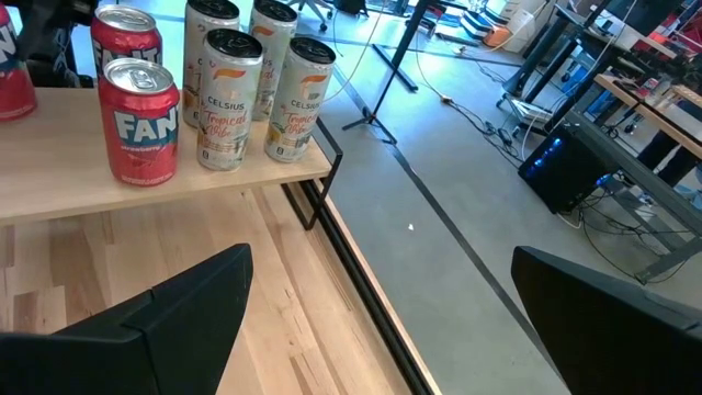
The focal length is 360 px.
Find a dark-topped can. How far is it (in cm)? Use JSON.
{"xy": [208, 20], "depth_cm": 36.9}
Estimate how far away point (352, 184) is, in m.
2.070
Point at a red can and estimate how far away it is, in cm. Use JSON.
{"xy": [125, 34], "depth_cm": 35.8}
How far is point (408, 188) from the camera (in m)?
2.242
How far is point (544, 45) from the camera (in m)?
3.587
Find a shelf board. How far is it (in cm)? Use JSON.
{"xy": [59, 184], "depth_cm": 35.0}
